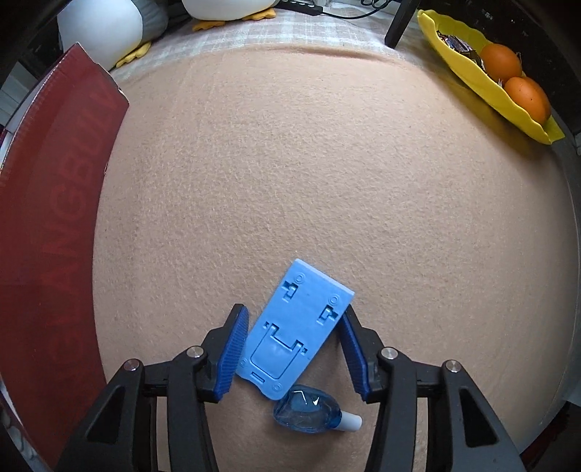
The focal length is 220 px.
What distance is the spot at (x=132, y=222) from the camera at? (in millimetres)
Maybe 130 millimetres.
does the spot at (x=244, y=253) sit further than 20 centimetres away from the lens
No.
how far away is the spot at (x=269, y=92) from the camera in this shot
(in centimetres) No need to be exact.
14 centimetres or so.
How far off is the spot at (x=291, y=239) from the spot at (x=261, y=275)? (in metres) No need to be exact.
It comes to 0.03 metres.
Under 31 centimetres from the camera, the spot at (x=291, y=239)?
Yes.
